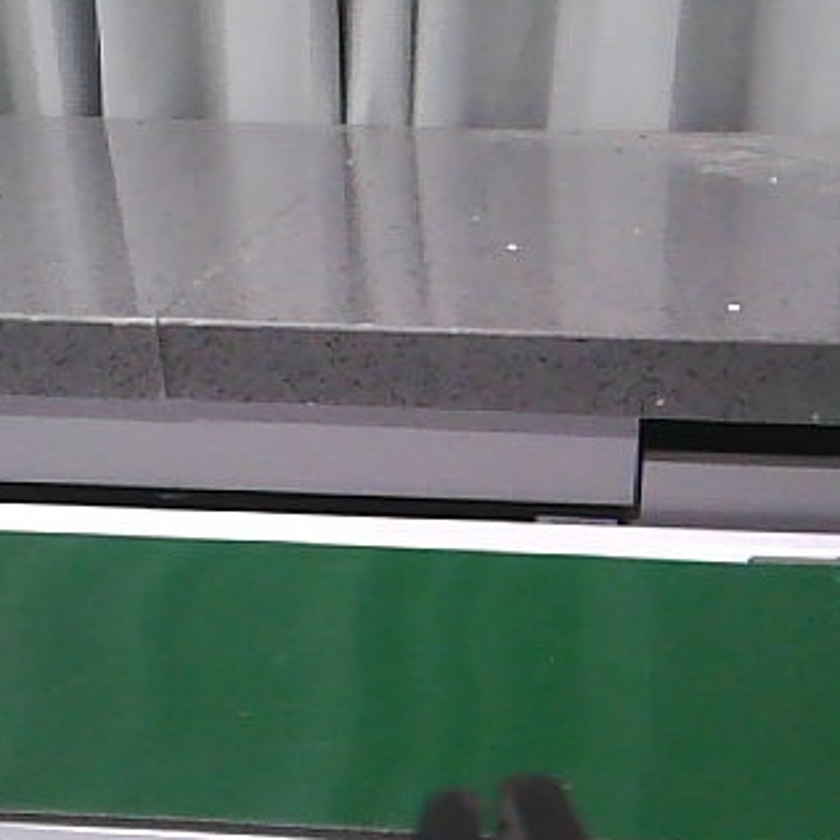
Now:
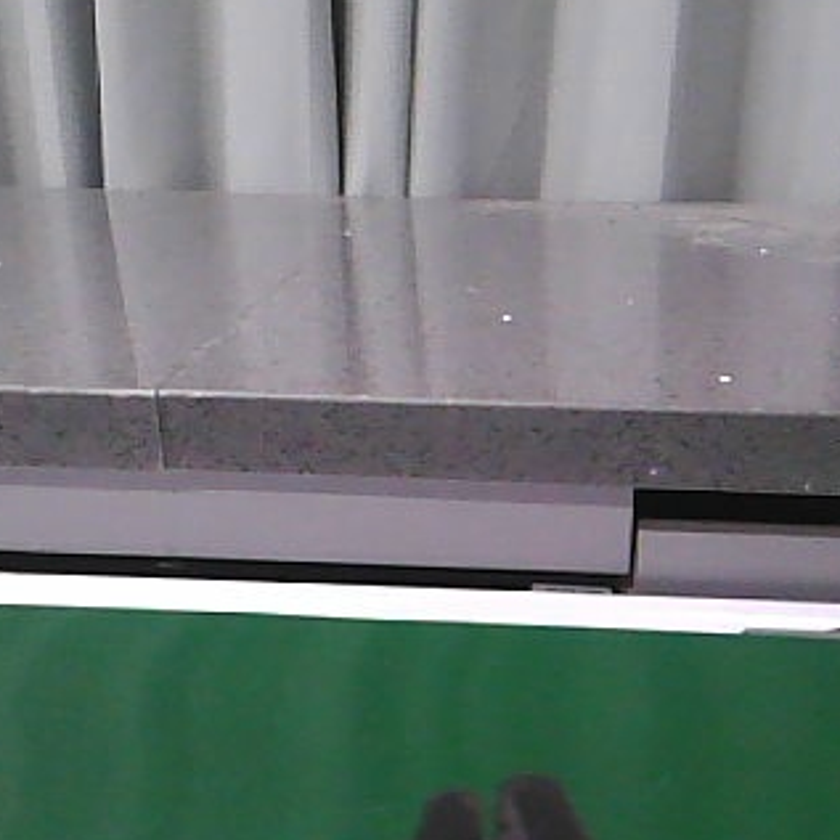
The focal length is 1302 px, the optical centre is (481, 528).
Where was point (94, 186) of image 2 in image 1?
[92, 115]
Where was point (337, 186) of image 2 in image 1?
[340, 116]
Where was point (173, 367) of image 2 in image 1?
[174, 295]
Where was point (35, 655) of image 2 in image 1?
[37, 581]
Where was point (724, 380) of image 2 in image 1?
[733, 308]
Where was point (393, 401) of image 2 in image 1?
[397, 330]
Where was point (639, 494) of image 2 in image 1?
[646, 424]
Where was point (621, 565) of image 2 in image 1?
[627, 496]
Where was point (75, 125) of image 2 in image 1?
[73, 53]
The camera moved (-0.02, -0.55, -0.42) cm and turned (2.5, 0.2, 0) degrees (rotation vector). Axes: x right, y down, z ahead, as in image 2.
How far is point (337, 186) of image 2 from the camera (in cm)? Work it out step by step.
Same point in image 1: (340, 116)
Lens distortion: small
With the camera's turn undone = (340, 116) rotated by (-2.5, -0.2, 0) degrees = (337, 178)
Disparity in y = 178 − 186 = -8 px, too small to triangulate
Estimated depth ≈ 120.6 cm
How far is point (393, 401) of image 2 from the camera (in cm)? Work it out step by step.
Same point in image 1: (397, 330)
Lens distortion: small
With the camera's turn undone = (397, 330) rotated by (-2.5, -0.2, 0) degrees = (393, 388)
Disparity in y = 388 − 401 = -13 px
Pixels from centre = 388 − 528 = -140 px
Depth = (focal length × move down − pixels from centre × move ahead) ÷ disparity = (1302 × (-0.55) − (-140) × (-0.42)) ÷ (-13) = (-716.1 − 58.8) ÷ (-13) = -774.9 ÷ (-13) = 59.6 cm
